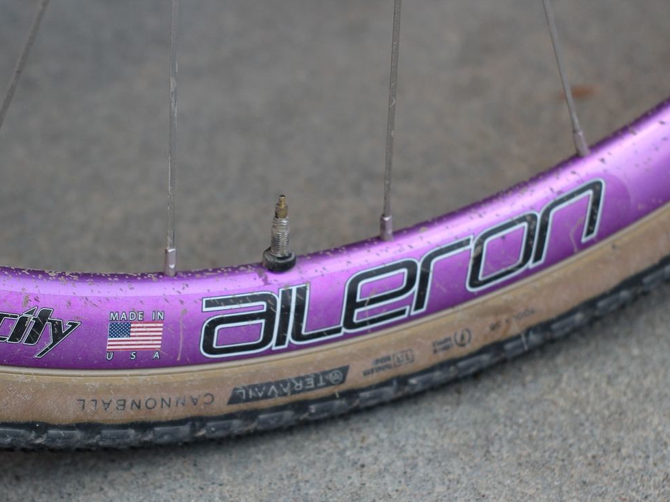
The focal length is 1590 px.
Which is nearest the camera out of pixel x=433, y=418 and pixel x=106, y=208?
pixel x=433, y=418

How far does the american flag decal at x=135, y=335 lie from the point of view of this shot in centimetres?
approximately 44.1 cm

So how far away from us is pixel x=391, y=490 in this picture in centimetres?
approximately 44.9 cm

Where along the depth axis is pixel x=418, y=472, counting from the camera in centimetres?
approximately 45.5 cm

